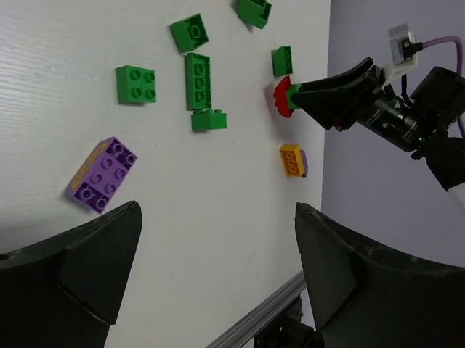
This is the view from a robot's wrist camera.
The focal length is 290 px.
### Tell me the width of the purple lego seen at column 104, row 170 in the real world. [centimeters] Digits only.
3.5

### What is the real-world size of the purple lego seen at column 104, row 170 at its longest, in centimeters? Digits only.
6.1

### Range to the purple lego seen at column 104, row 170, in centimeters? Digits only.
24.8

